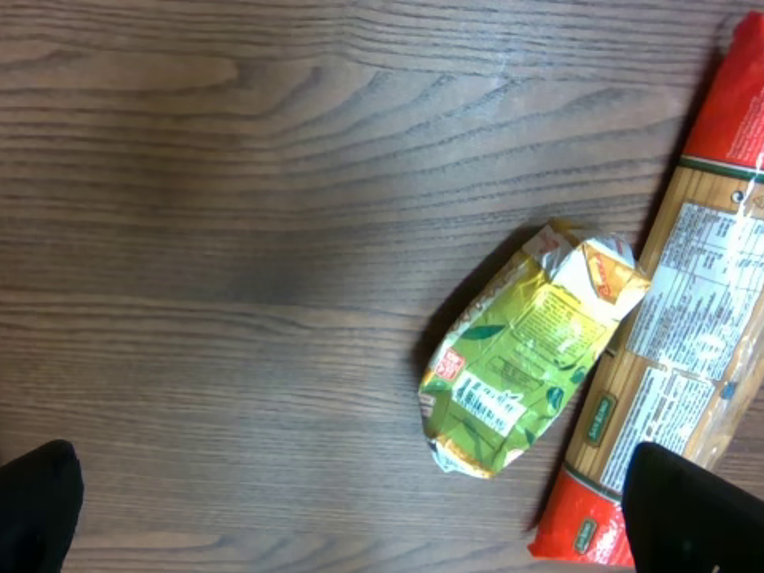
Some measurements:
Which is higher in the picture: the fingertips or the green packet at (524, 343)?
The green packet at (524, 343).
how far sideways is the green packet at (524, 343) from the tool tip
8.5 cm to the right.
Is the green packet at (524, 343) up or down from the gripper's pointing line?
Down.
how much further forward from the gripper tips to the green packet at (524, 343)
13.8 cm.
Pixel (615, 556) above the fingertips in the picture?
No.
